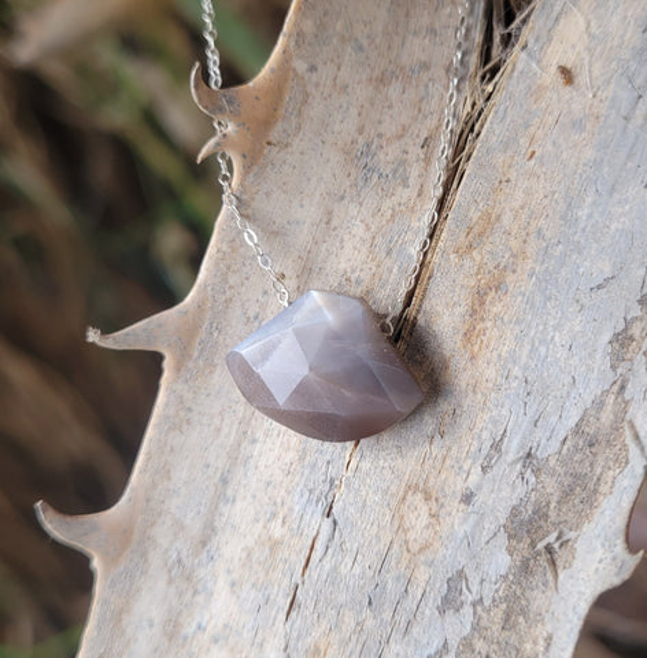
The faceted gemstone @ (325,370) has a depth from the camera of 0.107 m.
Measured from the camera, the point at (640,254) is 0.097 m away.
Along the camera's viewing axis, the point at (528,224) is 0.101 m out.
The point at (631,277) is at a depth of 0.097 m.
